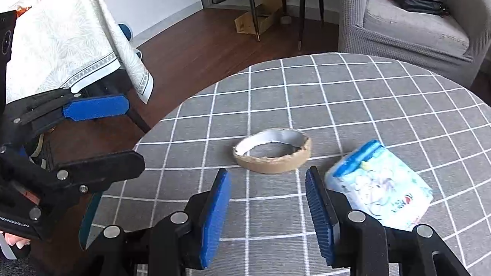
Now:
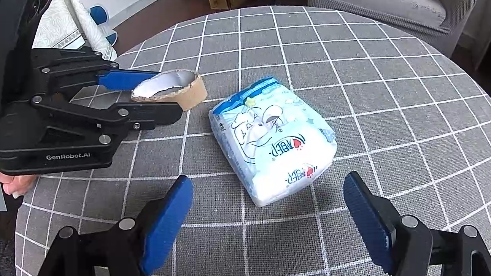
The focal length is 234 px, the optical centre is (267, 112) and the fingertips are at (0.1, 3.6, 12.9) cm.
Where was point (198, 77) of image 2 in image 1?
[307, 140]
